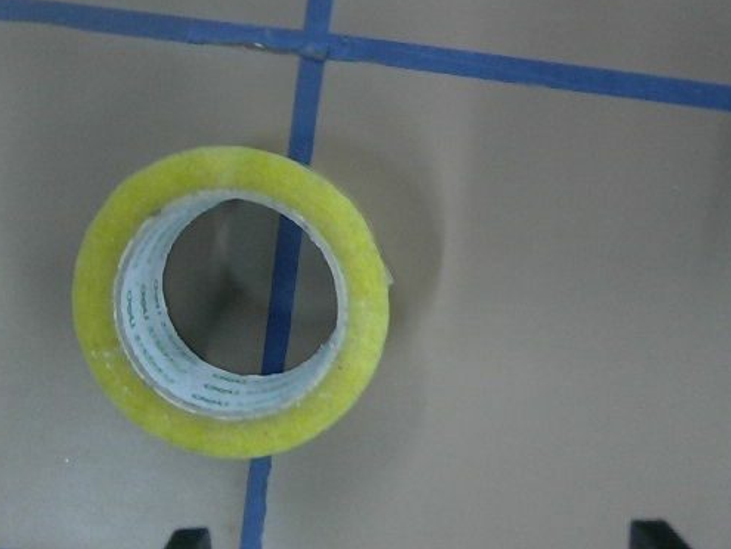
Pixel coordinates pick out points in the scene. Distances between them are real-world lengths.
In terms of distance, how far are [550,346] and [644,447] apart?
2.39 inches

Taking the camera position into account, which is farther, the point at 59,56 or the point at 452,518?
the point at 452,518

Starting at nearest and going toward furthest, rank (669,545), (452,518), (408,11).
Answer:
(669,545) → (408,11) → (452,518)

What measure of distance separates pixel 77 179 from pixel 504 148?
0.560 feet

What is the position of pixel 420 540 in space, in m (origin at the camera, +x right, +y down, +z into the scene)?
(0.024, 0.116, 0.294)

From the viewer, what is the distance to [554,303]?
28.0 centimetres

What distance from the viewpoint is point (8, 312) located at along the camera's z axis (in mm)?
284

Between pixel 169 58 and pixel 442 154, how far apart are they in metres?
0.113

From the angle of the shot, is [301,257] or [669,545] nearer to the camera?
[669,545]

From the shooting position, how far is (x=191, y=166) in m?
0.228

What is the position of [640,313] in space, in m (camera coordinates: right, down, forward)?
(0.112, 0.016, 0.280)

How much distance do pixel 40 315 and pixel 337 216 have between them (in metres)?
0.142

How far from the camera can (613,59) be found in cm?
26.7

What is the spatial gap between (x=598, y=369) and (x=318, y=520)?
13.5 centimetres

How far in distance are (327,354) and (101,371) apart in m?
0.079

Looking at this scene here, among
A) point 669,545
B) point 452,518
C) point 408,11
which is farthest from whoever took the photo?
point 452,518

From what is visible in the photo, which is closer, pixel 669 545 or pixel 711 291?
pixel 669 545

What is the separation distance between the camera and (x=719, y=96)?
268 millimetres

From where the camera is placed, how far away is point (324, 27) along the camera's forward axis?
26.7 centimetres

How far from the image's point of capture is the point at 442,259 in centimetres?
27.8

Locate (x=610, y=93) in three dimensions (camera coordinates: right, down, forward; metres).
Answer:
(0.095, -0.070, 0.269)

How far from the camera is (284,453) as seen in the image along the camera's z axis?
29.0cm

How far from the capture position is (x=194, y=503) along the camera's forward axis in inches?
11.57
